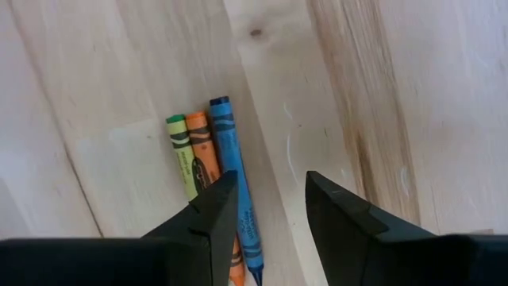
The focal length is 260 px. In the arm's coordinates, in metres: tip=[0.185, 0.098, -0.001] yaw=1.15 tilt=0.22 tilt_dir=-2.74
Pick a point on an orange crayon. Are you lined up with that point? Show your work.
Orange crayon: at (207, 169)
Going straight down, the gripper lands at: (277, 179)
Offset right in the image ~ -0.029 m
Offset up in the image ~ 0.007 m
Image right, in the arm's axes = (cos(yaw), sin(yaw)) = (cos(1.15), sin(1.15)) = (0.408, 0.913)
Image up, in the arm's axes = (-sin(yaw), cos(yaw)) = (-0.913, 0.408)
Move = offset right * image right + offset up * image up = -0.029 * (0.408, 0.913) + 0.007 * (-0.913, 0.408) = (-0.018, -0.024) m
New position = tip + move = (0.185, 0.098) + (-0.018, -0.024) = (0.167, 0.074) m
Distance to move = sqrt((-0.018)**2 + (-0.024)**2) = 0.030 m
Lined up (within 0.02 m)? 0.030 >= 0.02, so no
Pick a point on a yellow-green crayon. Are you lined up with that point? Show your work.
Yellow-green crayon: at (175, 122)
Going straight down, the gripper lands at: (277, 179)
Offset right in the image ~ -0.042 m
Offset up in the image ~ 0.026 m
Image right, in the arm's axes = (cos(yaw), sin(yaw)) = (cos(1.15), sin(1.15)) = (0.408, 0.913)
Image up, in the arm's axes = (-sin(yaw), cos(yaw)) = (-0.913, 0.408)
Move = offset right * image right + offset up * image up = -0.042 * (0.408, 0.913) + 0.026 * (-0.913, 0.408) = (-0.041, -0.028) m
New position = tip + move = (0.185, 0.098) + (-0.041, -0.028) = (0.144, 0.070) m
Distance to move = sqrt((-0.041)**2 + (-0.028)**2) = 0.050 m
Lined up (within 0.02 m)? 0.050 >= 0.02, so no
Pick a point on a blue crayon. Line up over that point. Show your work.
Blue crayon: at (221, 110)
Going straight down, the gripper lands at: (277, 179)
Offset right in the image ~ -0.023 m
Offset up in the image ~ 0.031 m
Image right, in the arm's axes = (cos(yaw), sin(yaw)) = (cos(1.15), sin(1.15)) = (0.408, 0.913)
Image up, in the arm's axes = (-sin(yaw), cos(yaw)) = (-0.913, 0.408)
Move = offset right * image right + offset up * image up = -0.023 * (0.408, 0.913) + 0.031 * (-0.913, 0.408) = (-0.038, -0.008) m
New position = tip + move = (0.185, 0.098) + (-0.038, -0.008) = (0.147, 0.090) m
Distance to move = sqrt((-0.038)**2 + (-0.008)**2) = 0.039 m
Lined up to begin with (within 0.02 m)? 0.039 >= 0.02, so no
